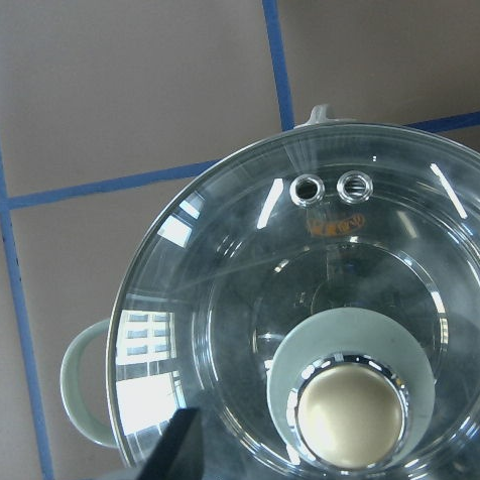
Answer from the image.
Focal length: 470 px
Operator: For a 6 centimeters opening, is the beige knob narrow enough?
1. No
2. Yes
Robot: 2
